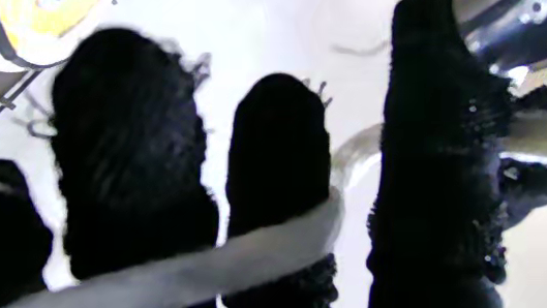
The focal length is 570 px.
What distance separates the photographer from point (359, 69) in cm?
50.9

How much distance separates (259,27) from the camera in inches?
18.99

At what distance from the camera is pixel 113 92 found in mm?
78

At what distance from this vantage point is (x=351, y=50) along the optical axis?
0.51 m

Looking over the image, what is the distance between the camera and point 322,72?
49.6 centimetres

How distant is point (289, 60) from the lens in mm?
487
